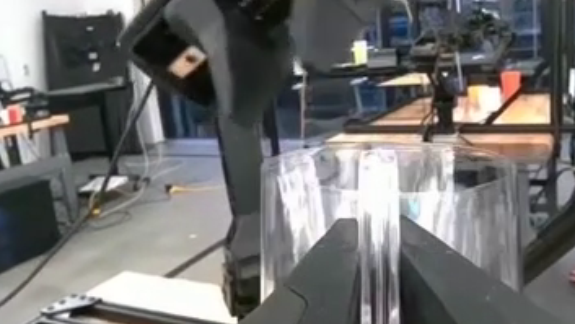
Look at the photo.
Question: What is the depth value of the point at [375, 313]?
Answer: 0.09 meters

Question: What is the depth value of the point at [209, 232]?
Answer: 3.50 meters

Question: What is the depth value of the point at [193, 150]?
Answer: 5.63 meters

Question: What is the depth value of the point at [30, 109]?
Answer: 3.63 meters

